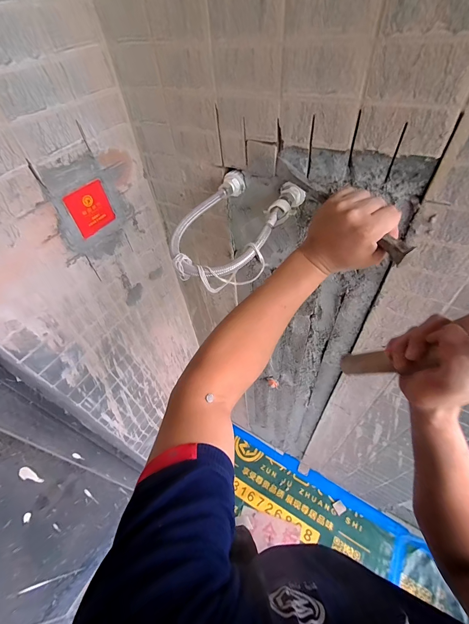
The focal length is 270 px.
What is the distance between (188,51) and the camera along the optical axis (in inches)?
14.48

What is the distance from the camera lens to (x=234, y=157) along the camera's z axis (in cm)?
44.1

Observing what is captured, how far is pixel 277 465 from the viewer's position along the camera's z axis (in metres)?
1.408

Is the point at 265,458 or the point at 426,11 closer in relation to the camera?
the point at 426,11

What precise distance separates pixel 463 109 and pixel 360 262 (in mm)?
174

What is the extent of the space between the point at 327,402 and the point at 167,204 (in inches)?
28.70

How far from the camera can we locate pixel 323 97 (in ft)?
1.078

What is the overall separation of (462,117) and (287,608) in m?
0.469

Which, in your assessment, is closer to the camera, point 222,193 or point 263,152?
point 263,152

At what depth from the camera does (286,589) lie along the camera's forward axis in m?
0.230

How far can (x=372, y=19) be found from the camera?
0.870ft

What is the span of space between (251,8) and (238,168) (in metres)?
0.179

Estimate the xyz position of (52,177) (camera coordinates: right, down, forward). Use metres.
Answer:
(-0.281, -0.207, 0.421)

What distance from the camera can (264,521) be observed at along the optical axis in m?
1.255

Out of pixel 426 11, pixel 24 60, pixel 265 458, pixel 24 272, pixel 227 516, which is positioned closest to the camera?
pixel 227 516

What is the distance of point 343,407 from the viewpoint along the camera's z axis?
813mm

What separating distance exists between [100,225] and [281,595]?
57.8cm

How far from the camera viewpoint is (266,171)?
17.03 inches

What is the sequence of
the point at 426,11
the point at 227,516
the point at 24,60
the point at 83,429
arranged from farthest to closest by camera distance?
the point at 83,429
the point at 24,60
the point at 426,11
the point at 227,516

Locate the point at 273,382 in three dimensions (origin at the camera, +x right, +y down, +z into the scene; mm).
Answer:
(135, 245, 946)

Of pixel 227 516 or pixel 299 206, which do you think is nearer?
pixel 227 516

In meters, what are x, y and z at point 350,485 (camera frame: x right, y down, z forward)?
(0.530, 0.790, 1.248)

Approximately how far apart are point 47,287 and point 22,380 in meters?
0.219
